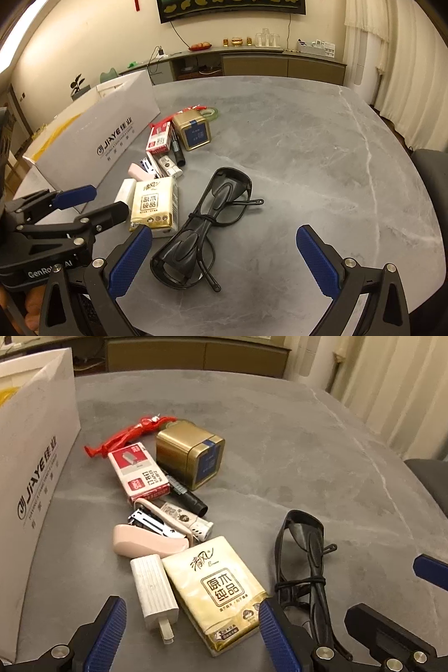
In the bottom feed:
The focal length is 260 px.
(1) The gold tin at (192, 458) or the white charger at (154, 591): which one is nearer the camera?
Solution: The white charger.
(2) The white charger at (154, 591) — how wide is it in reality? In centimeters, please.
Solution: 2 centimeters.
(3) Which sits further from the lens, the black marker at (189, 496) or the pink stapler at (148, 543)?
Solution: The black marker.
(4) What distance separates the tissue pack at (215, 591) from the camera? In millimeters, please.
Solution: 164 millimeters.
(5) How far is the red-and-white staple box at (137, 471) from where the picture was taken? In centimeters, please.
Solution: 23 centimeters.
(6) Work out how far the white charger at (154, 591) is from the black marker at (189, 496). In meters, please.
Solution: 0.11 meters.
